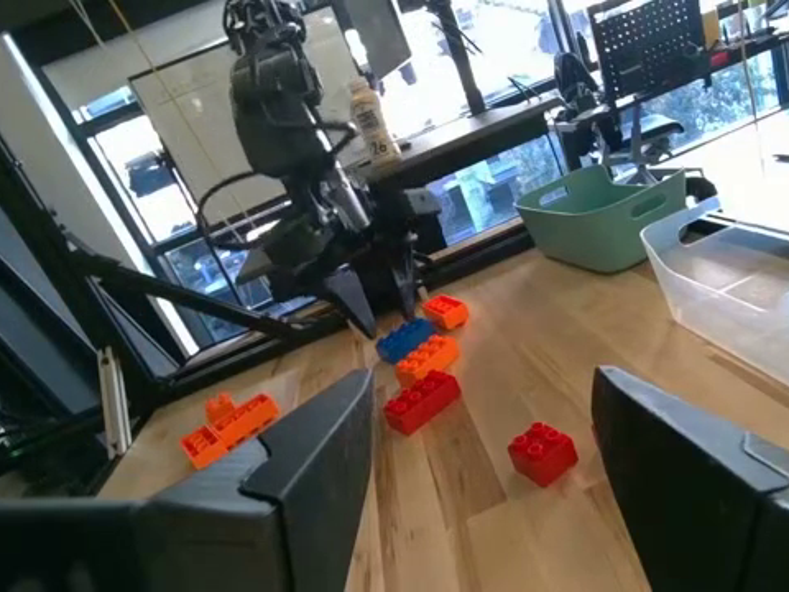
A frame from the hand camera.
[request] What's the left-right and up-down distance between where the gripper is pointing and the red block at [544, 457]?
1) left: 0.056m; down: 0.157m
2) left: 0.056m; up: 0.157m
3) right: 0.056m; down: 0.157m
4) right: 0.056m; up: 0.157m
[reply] 3
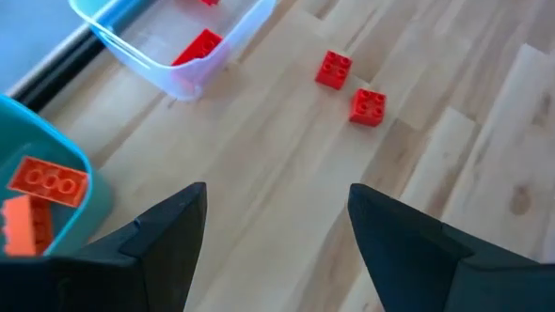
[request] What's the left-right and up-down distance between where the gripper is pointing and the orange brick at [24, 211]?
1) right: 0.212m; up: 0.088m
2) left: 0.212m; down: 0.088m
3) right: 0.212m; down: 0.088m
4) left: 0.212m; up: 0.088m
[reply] 2
